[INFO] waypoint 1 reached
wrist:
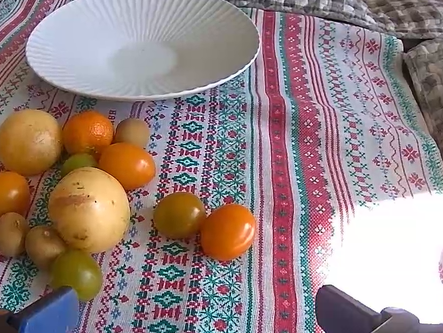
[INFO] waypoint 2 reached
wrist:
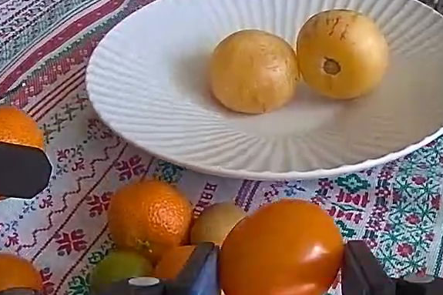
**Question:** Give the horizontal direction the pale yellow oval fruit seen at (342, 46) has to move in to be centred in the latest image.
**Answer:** left

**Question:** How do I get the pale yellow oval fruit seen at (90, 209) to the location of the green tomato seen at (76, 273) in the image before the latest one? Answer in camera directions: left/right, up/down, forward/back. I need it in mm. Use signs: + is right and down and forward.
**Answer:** [-7, 34, -4]

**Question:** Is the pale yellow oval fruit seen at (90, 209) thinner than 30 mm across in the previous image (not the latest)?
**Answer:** no

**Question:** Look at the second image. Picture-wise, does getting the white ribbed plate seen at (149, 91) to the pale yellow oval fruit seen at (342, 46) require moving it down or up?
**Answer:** up

